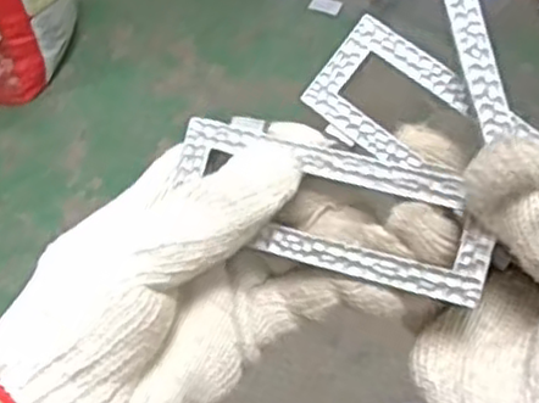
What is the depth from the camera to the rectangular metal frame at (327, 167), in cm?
29.0
